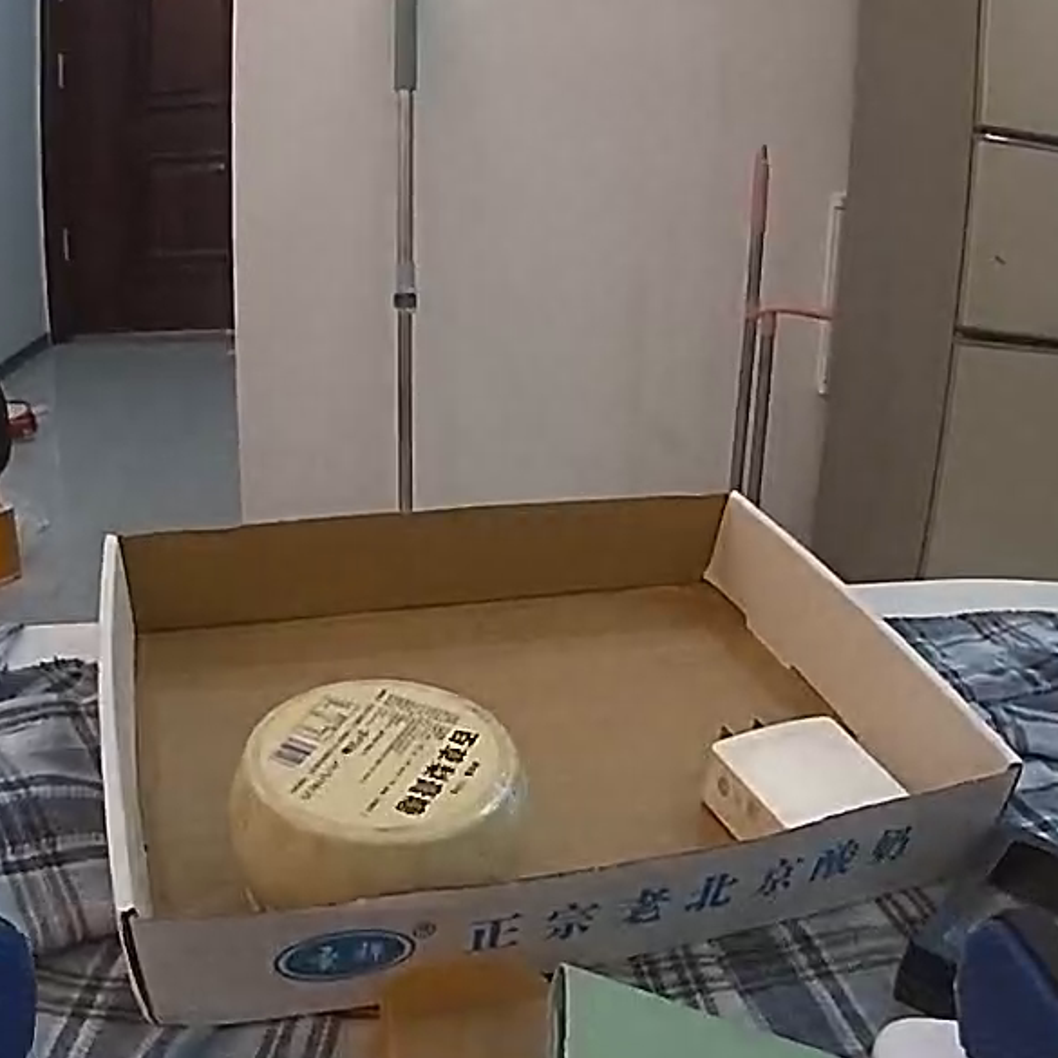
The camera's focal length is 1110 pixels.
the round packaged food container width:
7 cm
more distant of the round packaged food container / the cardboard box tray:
the cardboard box tray
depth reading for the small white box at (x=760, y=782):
30 cm
